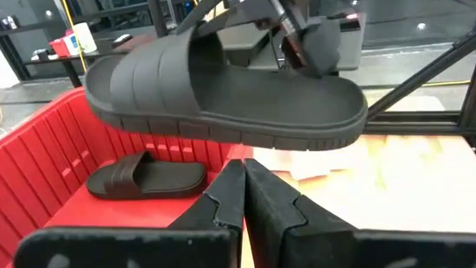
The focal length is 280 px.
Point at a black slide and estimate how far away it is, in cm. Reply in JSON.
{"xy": [138, 178], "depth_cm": 62.8}
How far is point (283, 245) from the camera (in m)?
0.056
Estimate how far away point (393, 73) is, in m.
2.753
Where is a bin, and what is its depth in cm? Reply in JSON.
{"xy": [14, 192], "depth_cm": 51.6}
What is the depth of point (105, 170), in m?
0.637
